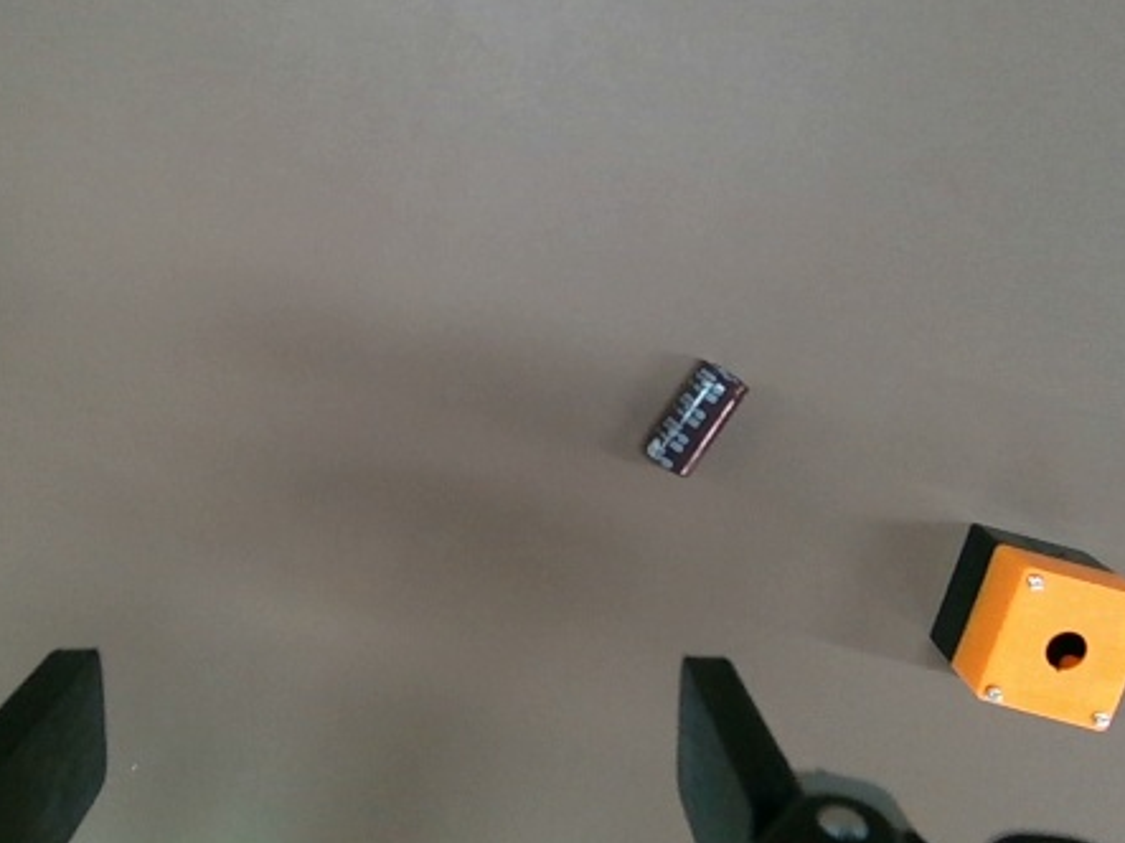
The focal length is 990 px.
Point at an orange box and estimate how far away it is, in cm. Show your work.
Position in the image: (1045, 630)
Endpoints: (1014, 706), (1071, 548)
Span in pixels = √((1071 − 1014)² + (706 − 548)²) = 168 px
True span ≈ 9.2 cm
Distance from the camera = focal length × true span ÷ span in pixels = 990 × 9.2 ÷ 168 = 54.2 cm
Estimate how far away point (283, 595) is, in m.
0.593
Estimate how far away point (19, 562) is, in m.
0.600
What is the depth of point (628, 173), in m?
0.540
